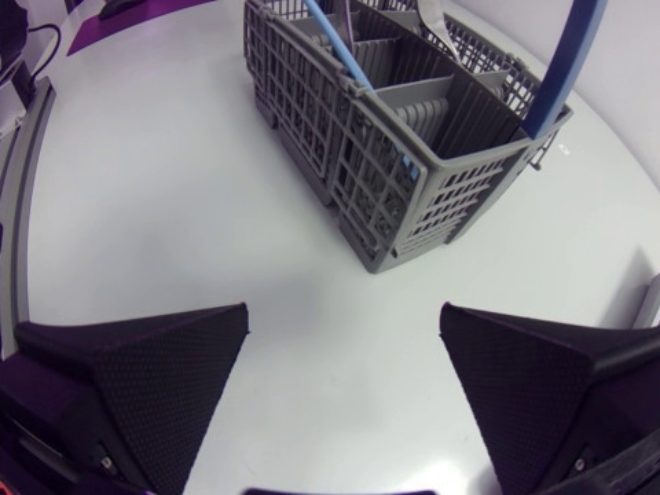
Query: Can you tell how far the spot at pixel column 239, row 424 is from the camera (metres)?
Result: approximately 0.161 metres
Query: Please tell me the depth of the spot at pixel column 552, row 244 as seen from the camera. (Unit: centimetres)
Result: approximately 24.3 centimetres
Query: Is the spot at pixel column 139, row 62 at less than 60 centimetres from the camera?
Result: yes
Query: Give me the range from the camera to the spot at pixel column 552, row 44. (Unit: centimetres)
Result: approximately 42.6 centimetres
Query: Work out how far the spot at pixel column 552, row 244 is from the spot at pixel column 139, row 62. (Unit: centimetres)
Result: approximately 55.0 centimetres
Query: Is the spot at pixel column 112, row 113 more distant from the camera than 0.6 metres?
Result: no
